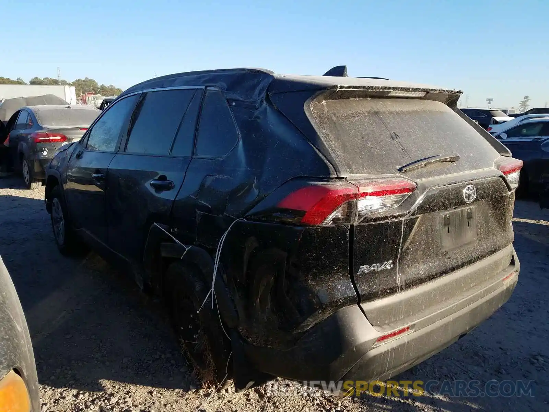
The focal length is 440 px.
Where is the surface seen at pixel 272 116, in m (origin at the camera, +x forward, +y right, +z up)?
(2.20, -0.01, 0.45)

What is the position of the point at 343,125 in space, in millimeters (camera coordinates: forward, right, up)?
(2174, 345, 401)

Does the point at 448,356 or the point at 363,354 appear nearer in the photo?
the point at 363,354

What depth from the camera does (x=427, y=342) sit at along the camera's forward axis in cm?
215

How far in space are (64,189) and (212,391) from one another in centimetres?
288

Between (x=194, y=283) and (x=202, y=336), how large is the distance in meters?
0.37

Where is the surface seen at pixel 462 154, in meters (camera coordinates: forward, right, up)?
(2.51, 1.08, 0.29)

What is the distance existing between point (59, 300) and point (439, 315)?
325 centimetres

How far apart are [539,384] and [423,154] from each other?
5.86 feet

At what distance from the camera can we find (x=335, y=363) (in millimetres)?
1918

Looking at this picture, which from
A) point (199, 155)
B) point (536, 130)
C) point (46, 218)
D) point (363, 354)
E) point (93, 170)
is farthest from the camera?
point (536, 130)

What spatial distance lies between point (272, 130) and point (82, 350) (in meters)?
2.20

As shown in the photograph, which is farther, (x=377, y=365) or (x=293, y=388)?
(x=293, y=388)

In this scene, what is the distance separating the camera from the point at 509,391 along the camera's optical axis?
2.77 m

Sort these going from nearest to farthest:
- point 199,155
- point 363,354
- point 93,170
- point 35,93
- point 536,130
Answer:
point 363,354
point 199,155
point 93,170
point 536,130
point 35,93

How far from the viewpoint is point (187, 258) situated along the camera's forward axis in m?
2.53

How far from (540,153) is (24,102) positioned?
13202 mm

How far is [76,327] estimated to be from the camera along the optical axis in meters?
3.46

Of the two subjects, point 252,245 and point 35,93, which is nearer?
point 252,245

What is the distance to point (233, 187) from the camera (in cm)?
222

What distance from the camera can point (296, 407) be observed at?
2.61 m

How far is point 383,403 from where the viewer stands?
265cm

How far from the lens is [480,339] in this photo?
3.36m
